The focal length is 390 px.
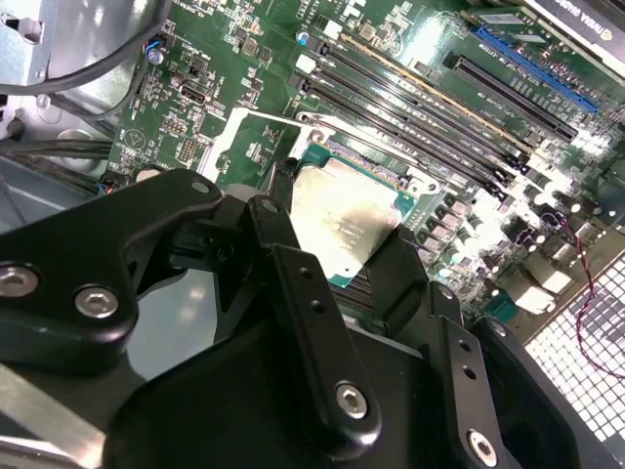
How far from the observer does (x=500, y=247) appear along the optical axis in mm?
277

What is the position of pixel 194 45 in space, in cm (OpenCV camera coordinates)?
(-6.3, -10.1, 20.8)

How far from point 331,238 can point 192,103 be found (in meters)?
0.126

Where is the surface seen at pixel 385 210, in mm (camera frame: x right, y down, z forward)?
(31, -9, 160)

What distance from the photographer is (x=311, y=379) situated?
2.57 inches

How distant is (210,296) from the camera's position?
0.250 meters

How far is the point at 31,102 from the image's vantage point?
23.7 cm

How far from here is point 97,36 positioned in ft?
0.704

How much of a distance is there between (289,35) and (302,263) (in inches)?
6.36

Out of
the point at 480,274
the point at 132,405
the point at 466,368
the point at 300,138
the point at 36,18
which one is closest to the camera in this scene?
the point at 132,405

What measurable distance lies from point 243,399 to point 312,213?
9.9 cm

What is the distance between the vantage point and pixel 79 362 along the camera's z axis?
6.0 cm

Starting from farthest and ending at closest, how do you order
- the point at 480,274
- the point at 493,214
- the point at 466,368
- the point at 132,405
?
1. the point at 480,274
2. the point at 493,214
3. the point at 466,368
4. the point at 132,405

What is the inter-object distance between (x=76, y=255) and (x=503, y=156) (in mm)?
239

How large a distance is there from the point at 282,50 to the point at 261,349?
0.182m

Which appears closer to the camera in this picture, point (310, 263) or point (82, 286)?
point (82, 286)

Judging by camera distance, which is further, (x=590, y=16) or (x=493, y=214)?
(x=493, y=214)

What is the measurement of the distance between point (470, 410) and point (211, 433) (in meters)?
0.050

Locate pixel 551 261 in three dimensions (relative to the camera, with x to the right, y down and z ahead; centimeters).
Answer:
(16.5, 2.0, 26.3)

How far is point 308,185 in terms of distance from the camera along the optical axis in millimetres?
154

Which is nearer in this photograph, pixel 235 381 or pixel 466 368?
pixel 235 381

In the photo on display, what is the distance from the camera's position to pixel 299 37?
200 millimetres

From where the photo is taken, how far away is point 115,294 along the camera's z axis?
0.066 meters
